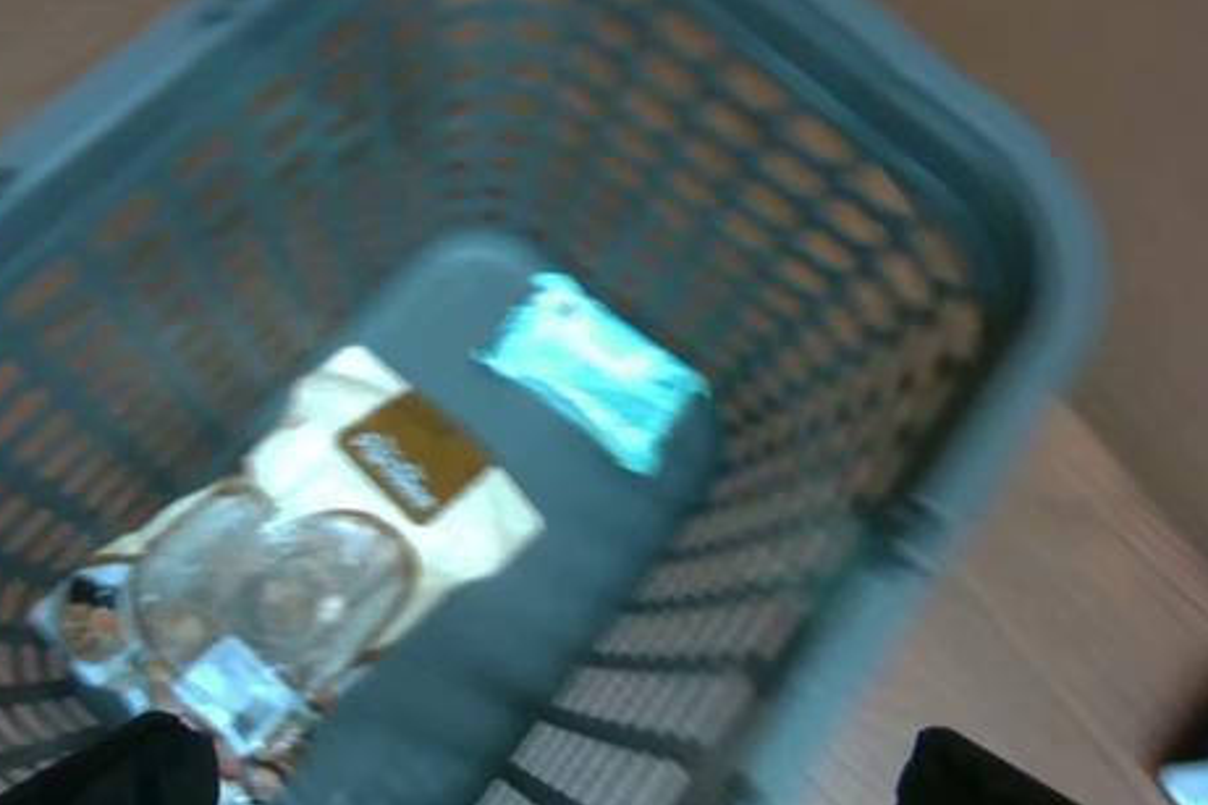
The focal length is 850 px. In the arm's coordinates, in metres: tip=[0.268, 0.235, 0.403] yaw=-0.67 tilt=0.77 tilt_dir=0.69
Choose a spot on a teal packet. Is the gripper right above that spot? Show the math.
Teal packet: at (575, 355)
Where the gripper would land: (402, 725)
Gap right in the picture ≈ 0.086 m
Gap up in the picture ≈ 0.211 m
Picture right, in the arm's axes = (cos(yaw), sin(yaw)) = (cos(-0.67), sin(-0.67)) = (0.784, -0.621)
Picture up, in the arm's axes = (-sin(yaw), cos(yaw)) = (0.621, 0.784)
Move = gap right × picture right + gap up × picture up = 0.086 × (0.784, -0.621) + 0.211 × (0.621, 0.784) = (0.198, 0.112) m
New position = tip + move = (0.268, 0.235) + (0.198, 0.112) = (0.466, 0.347) m
Distance to move = √(0.198² + 0.112²) = 0.227 m
Lined up (within 0.02 m)? 0.227 ≥ 0.02, so no
